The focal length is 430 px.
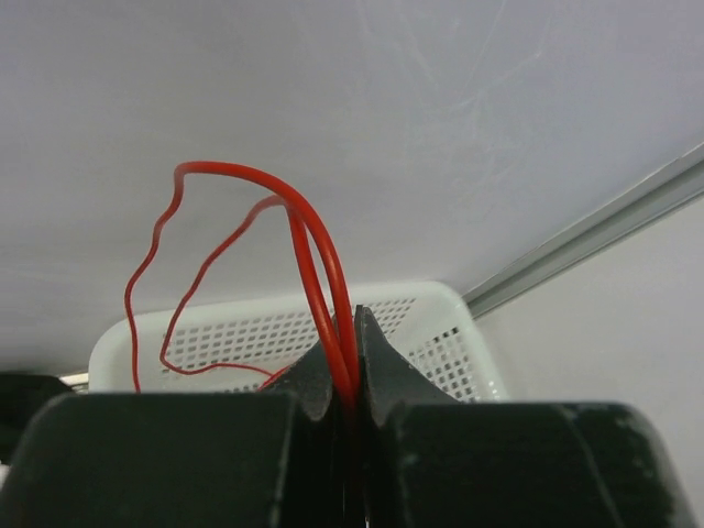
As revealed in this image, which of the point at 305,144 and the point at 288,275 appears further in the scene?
the point at 288,275

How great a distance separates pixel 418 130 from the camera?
0.22 m

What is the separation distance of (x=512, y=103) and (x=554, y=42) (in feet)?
0.12

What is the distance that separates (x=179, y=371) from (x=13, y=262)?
0.18 metres

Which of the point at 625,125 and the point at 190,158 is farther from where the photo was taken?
the point at 625,125

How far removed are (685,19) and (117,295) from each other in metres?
0.35

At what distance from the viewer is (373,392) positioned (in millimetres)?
77

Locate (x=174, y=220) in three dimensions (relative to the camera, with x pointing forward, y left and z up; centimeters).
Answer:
(23.0, 9.9, 2.4)

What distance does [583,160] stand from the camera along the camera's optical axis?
29.8 centimetres

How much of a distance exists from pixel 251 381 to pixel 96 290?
19.1 centimetres

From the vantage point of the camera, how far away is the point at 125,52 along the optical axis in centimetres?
13.8

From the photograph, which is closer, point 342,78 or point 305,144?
point 342,78

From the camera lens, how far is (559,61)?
198 millimetres

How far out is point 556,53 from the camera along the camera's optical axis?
19.3 centimetres

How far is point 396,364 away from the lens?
0.09 metres

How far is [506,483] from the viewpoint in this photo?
2.9 cm

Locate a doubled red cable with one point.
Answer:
(297, 220)

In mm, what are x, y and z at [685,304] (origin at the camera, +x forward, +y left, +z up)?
(363, -280, -33)

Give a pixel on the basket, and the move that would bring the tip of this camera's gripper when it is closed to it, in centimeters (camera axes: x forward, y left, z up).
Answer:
(430,319), offset (32.5, -8.2, -4.1)
